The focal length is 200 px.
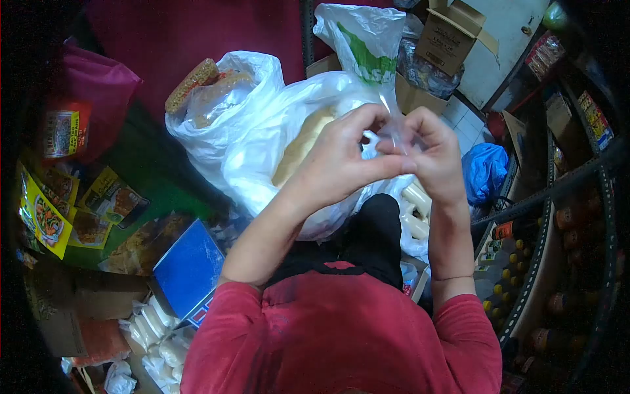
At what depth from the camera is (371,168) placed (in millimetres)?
176

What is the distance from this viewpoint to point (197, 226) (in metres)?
0.579

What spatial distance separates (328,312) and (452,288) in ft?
0.643

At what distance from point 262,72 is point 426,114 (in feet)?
1.736

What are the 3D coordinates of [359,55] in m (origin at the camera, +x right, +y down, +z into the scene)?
(0.155, -0.622, 0.673)

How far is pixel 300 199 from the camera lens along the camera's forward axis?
0.193 metres

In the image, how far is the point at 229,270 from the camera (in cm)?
26.3

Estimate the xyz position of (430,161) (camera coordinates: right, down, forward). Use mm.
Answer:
(106, -41, 175)

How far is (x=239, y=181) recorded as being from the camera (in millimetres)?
355

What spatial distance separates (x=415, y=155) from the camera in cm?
17.9

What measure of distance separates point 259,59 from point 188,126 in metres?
0.299

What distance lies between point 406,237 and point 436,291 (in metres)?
0.364

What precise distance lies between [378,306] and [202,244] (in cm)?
55.9

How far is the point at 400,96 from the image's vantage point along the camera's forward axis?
1.076 meters

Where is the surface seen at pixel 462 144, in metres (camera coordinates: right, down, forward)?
(1.008, -0.428, 1.164)

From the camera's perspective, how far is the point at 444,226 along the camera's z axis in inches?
9.02

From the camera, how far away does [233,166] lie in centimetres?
34.7

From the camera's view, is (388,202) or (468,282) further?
(388,202)

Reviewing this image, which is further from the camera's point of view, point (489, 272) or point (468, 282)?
point (489, 272)

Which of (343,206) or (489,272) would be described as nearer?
(343,206)

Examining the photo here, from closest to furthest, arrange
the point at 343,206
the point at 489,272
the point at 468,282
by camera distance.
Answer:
the point at 468,282
the point at 343,206
the point at 489,272

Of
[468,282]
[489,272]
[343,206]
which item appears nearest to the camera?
[468,282]

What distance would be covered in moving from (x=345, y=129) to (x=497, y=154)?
1.121 metres
